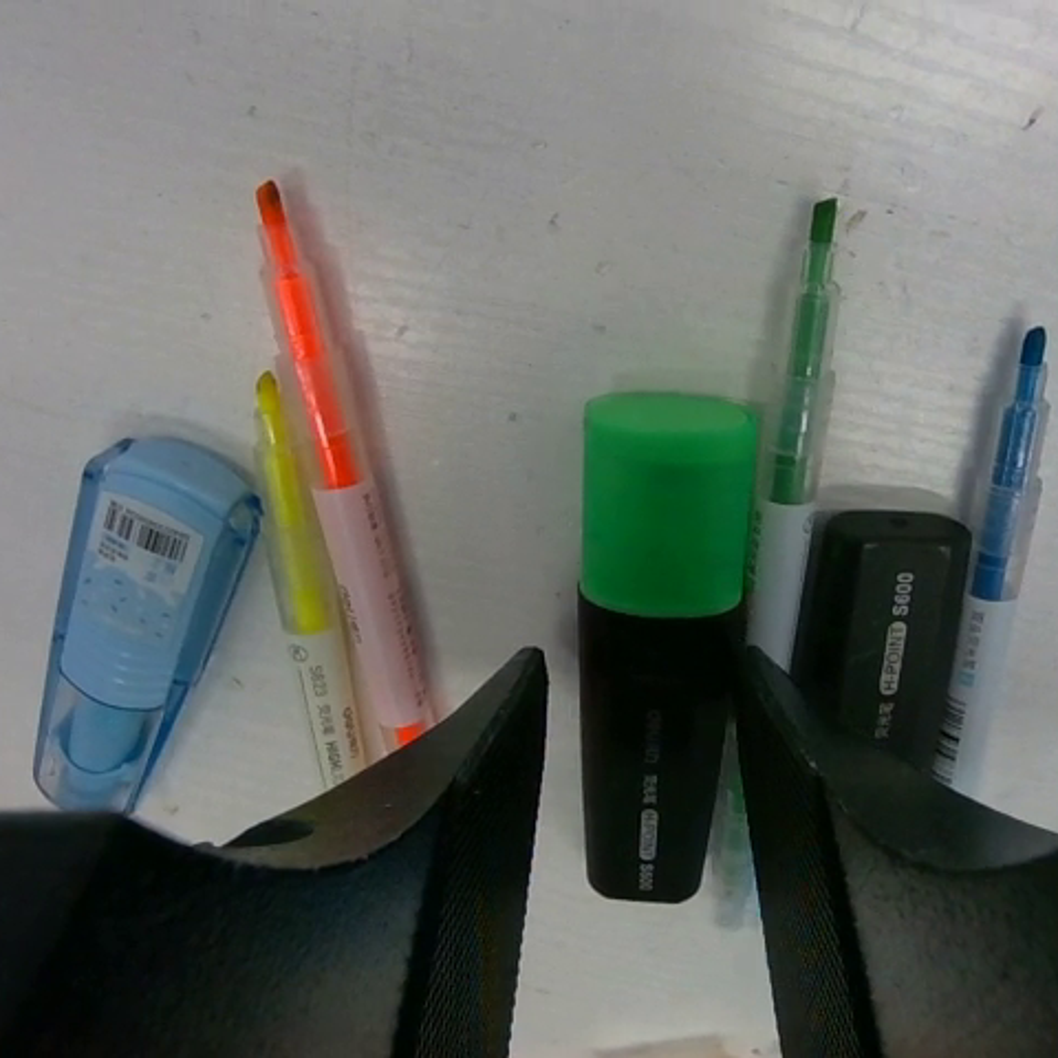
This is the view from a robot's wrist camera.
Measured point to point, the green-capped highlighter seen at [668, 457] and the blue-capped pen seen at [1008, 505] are 5.7 cm apart.
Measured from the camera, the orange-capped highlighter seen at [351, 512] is 14.2 cm away.
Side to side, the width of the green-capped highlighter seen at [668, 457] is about 2.7 cm.
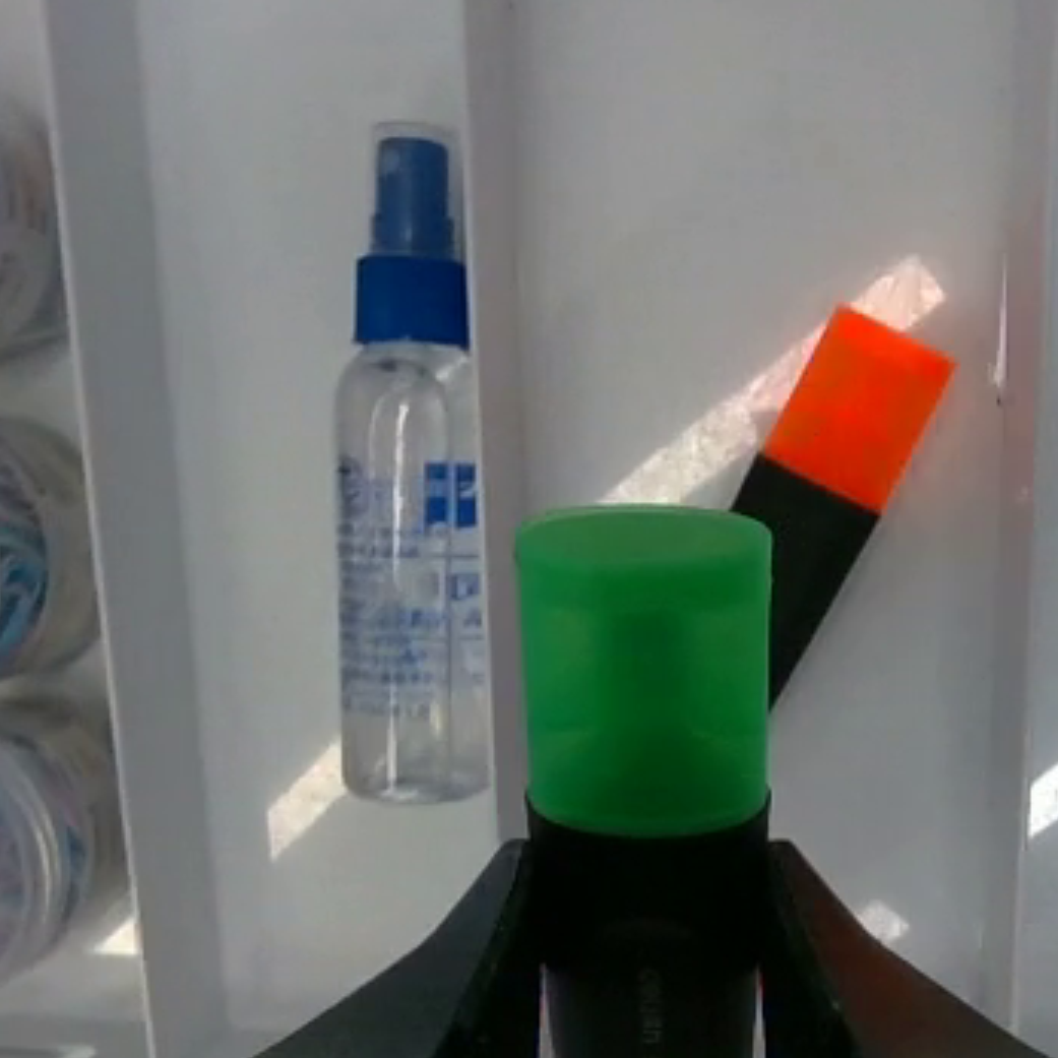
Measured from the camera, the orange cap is 23.1 cm away.
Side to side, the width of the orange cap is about 2.5 cm.
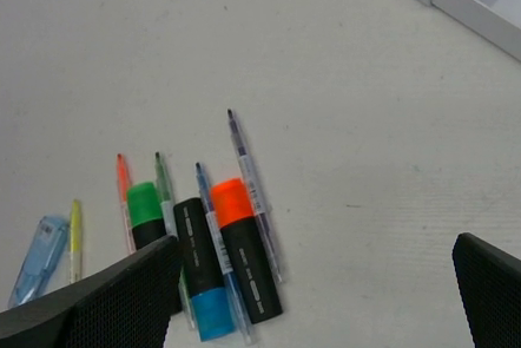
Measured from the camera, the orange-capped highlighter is 33.4 cm away.
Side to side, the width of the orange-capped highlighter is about 2.5 cm.
